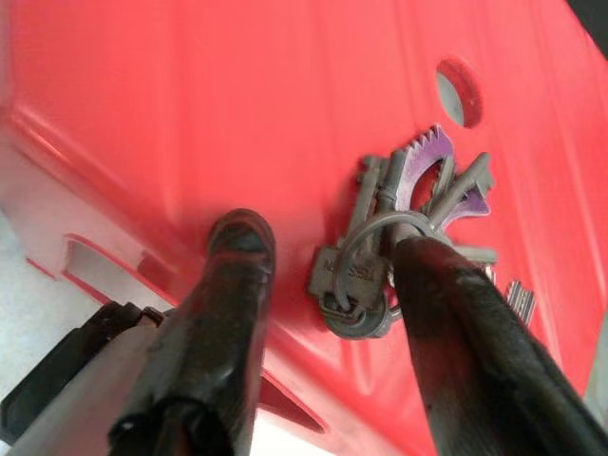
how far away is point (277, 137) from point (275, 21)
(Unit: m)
0.038 m
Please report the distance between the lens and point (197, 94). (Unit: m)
0.105 m
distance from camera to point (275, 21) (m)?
0.120 m
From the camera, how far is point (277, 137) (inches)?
4.5 in
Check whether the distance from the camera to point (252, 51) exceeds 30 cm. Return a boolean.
False
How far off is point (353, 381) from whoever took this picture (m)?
0.112 m
